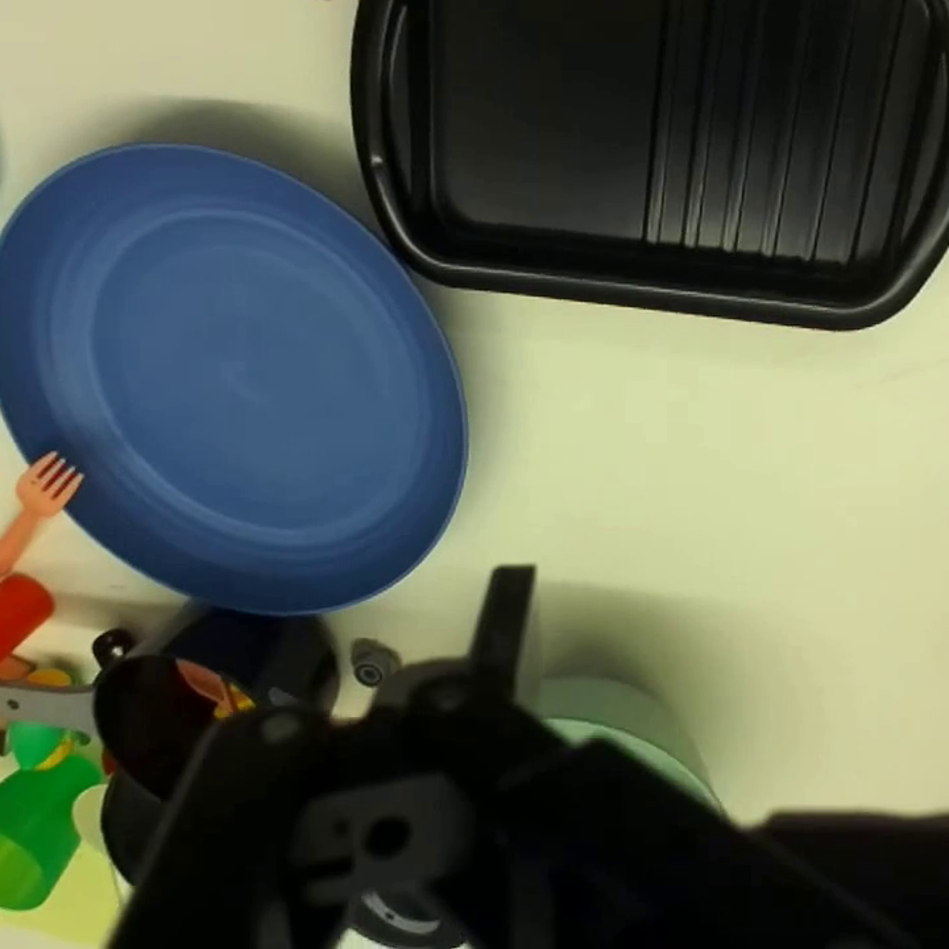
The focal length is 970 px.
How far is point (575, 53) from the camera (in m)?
0.40
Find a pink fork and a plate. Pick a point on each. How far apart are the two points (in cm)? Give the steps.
Pink fork: at (50, 483), depth ≈ 51.5 cm
Plate: at (219, 353), depth ≈ 49.8 cm
Difference across the image ≈ 11.7 cm
Depth difference = 51.5 - 49.8 = 1.7 cm
Distance = √(difference across the image² + depth difference²) = √(11.7² + 1.7²) = 11.8 cm
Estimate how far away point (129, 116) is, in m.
0.45
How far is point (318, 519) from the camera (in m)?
0.54
